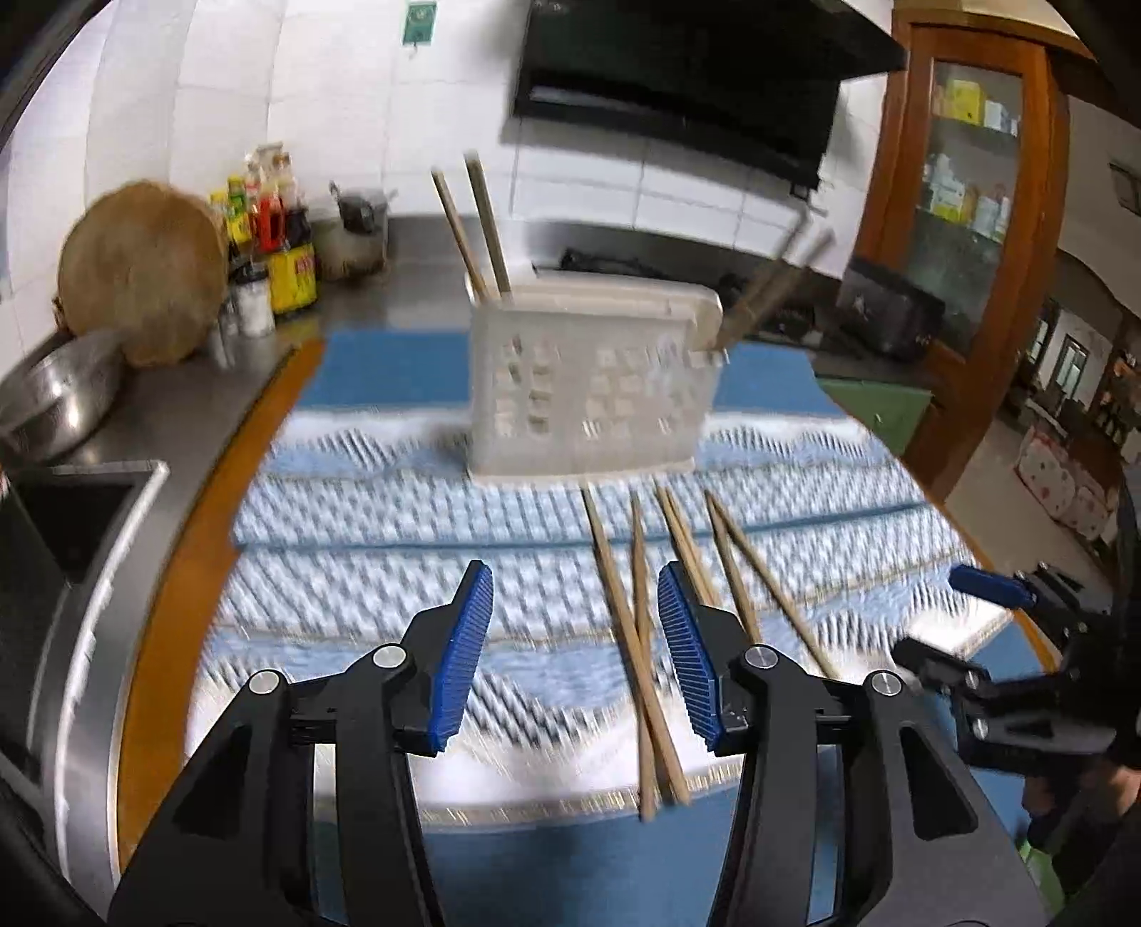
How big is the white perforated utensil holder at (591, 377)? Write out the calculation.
Physical size ≈ 15.9 cm
Edges: (596, 481), (597, 275)
Size in pixels = √((597 − 596)² + (481 − 275)²) = 206 px
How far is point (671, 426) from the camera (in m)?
0.34
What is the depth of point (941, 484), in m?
1.06
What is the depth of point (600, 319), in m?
0.26
